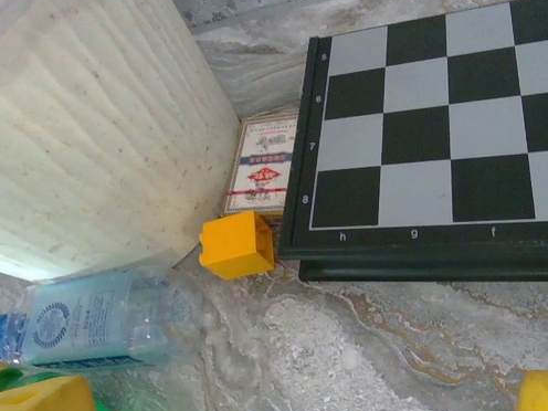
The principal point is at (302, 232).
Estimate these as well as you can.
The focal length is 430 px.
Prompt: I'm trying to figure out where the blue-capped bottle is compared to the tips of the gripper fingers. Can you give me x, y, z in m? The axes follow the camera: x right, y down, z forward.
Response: -0.127, 0.018, 0.163

